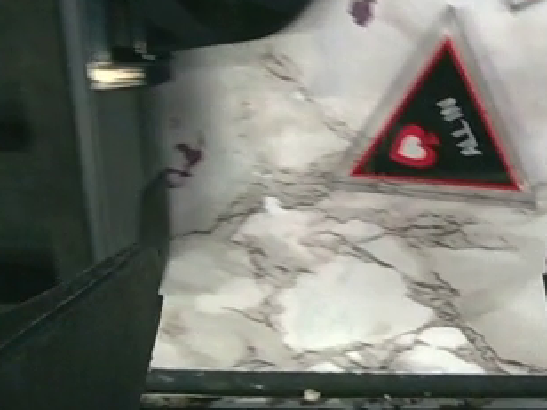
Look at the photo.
lens-to-point column 50, row 89 distance (inches)	7.5
lens-to-point column 201, row 341 distance (inches)	11.2
lens-to-point column 132, row 341 distance (inches)	5.5
lens-to-point column 443, row 205 distance (inches)	9.2
lens-to-point column 483, row 343 distance (inches)	10.0
lens-to-point column 174, row 402 distance (inches)	12.0
